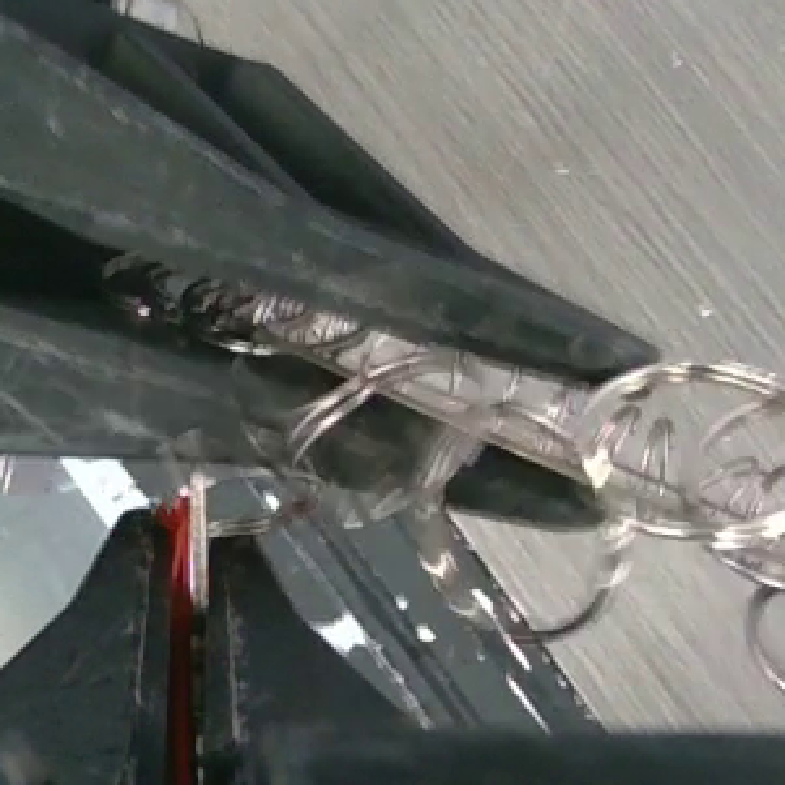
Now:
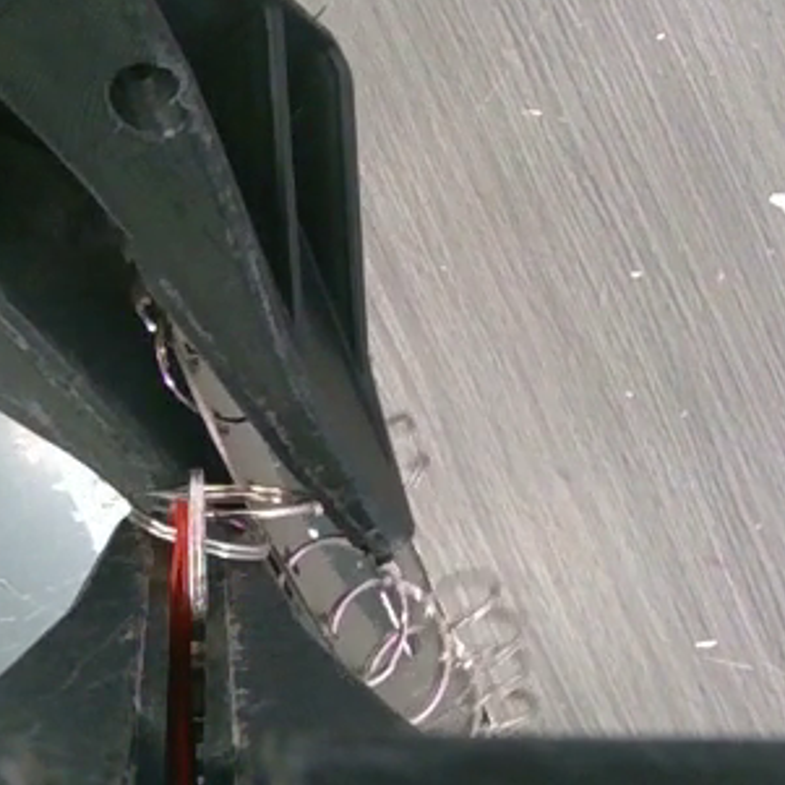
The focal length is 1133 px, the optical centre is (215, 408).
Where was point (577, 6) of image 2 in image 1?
[581, 52]
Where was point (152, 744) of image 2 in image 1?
on the gripper
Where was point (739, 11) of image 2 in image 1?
[756, 17]
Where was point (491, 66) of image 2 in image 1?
[505, 133]
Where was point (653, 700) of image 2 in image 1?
out of view
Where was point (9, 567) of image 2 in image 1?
hidden
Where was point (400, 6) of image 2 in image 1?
[398, 95]
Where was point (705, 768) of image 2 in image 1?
on the gripper
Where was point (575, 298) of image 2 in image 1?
hidden
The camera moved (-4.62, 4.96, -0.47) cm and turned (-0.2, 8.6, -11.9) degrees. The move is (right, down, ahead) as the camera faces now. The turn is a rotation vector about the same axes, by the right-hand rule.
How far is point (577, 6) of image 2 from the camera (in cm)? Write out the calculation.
Same point in image 1: (581, 52)
Lens distortion: small
Without the rotation = (581, 52) rotated by (0.2, -8.6, 11.9) degrees = (464, 125)
Shift in y = 125 - 6 = 119 px
Pixels from centre = 125 - 408 = -283 px
Depth = (focal length * move down - pixels from centre * move ahead) / shift = (1133 * 4.96 - (-283) * (-0.47)) / 119 = (5619.68 - 133.01) / 119 = 5486.67 / 119 = 46.1 cm
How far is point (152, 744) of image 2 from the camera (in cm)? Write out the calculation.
Same point in image 1: it moves with the camera, so can't triangulate
Depth: about 7.7 cm
